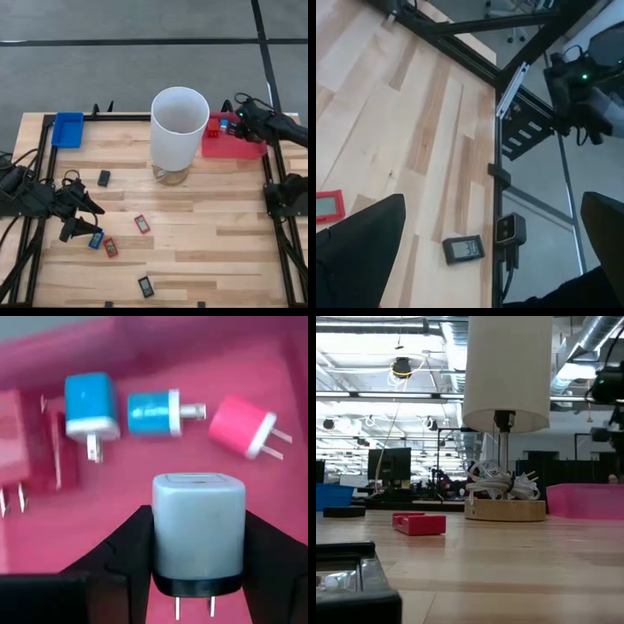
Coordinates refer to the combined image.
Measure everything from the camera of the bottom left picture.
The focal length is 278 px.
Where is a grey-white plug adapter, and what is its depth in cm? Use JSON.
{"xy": [198, 524], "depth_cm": 8.1}
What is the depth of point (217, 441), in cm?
19.4
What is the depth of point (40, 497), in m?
0.21
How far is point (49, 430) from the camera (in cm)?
18.7
